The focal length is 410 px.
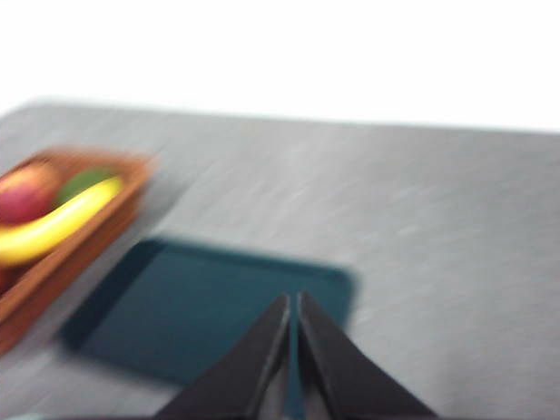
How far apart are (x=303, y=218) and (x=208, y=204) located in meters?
0.14

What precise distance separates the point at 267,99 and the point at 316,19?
0.16 meters

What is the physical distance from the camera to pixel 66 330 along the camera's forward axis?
40.8 cm

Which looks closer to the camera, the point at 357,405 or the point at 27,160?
the point at 357,405

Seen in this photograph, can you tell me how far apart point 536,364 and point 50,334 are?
0.45 m

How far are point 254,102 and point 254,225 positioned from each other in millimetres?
322

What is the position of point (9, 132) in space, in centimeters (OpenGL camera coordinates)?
(-52.2, 14.9, -80.7)

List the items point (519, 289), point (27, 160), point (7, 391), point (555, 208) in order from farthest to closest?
point (27, 160), point (555, 208), point (519, 289), point (7, 391)

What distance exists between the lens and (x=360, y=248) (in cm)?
46.7

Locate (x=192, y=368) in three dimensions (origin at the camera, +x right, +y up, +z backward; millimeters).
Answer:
(-76, -139, -363)

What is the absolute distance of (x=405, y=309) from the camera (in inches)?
15.51

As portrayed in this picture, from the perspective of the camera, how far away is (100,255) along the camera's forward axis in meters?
0.50

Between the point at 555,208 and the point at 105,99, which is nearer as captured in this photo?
the point at 555,208

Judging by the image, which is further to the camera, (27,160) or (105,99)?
(105,99)

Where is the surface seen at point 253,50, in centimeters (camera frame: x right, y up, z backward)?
(-4.4, 27.1, -69.5)

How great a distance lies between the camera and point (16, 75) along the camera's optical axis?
0.91m

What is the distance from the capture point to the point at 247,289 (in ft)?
1.41

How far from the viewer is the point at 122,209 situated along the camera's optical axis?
494mm

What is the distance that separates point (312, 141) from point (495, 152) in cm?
27.6

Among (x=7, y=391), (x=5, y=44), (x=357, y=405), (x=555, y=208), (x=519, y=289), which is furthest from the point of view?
(x=5, y=44)

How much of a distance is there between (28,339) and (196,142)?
396mm

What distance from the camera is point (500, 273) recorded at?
0.42 m

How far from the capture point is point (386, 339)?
37.0cm
